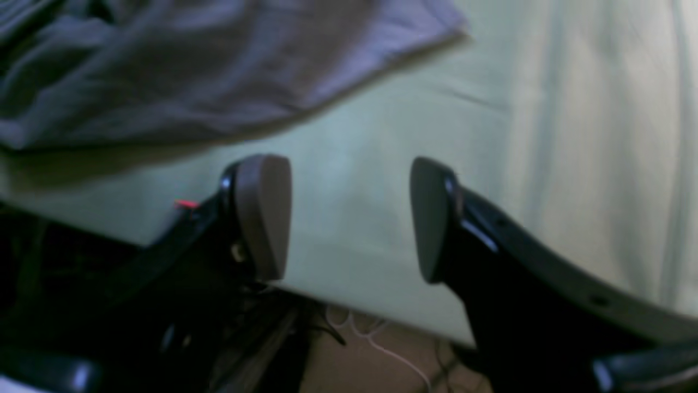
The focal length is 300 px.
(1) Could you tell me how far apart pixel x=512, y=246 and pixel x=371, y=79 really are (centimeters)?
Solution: 20.1
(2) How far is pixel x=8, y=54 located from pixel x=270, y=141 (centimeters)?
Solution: 20.7
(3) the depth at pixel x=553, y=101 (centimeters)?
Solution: 23.7
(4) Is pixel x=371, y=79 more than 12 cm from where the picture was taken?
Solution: yes
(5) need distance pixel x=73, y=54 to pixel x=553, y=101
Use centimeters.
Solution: 36.4
